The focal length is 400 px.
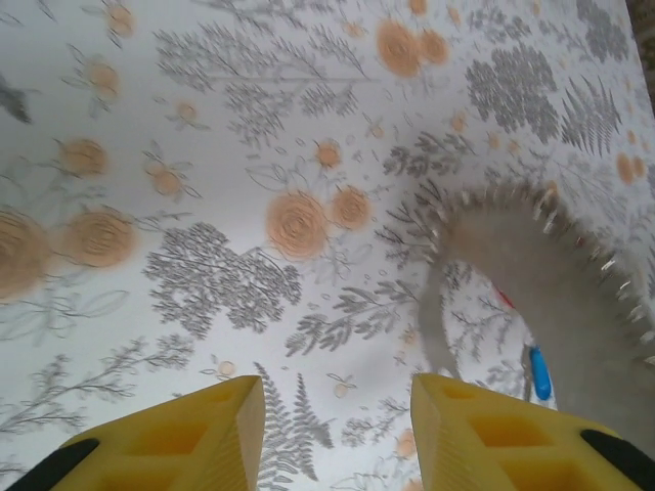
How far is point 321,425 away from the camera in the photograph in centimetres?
23.5

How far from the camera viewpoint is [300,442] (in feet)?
0.744

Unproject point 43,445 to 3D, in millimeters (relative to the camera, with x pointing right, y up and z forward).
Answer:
(-122, -85, 168)

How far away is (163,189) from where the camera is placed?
0.207 meters

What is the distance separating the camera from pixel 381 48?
0.303 meters

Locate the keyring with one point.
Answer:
(548, 268)

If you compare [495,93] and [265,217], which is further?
[495,93]

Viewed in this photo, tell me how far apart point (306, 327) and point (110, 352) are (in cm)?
10.4

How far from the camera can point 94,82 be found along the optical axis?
0.646ft

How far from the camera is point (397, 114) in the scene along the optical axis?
0.302 metres

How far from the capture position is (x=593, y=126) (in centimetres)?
46.5

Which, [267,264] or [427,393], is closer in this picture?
[427,393]

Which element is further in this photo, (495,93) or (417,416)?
(495,93)

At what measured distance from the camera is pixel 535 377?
1.122 ft

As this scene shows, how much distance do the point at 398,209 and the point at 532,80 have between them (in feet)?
0.813

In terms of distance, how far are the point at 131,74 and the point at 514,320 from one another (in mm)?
332

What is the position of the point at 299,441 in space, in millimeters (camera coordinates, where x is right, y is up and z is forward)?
(-18, -112, 227)

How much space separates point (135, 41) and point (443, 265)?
246 mm
